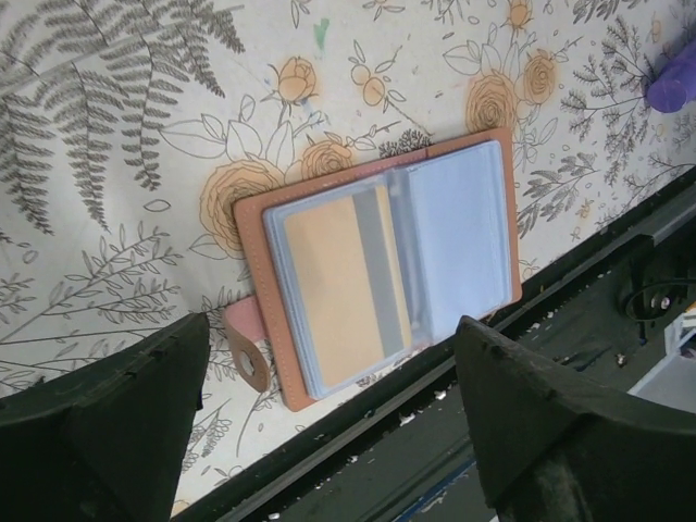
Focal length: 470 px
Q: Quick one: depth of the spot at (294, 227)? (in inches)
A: 7.8 in.
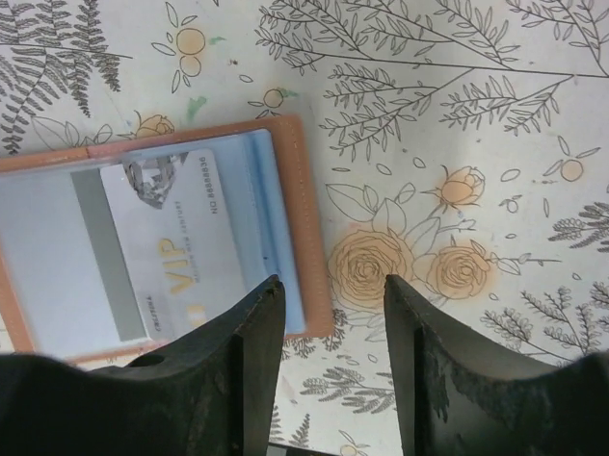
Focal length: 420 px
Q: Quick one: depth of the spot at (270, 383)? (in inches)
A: 4.6 in.
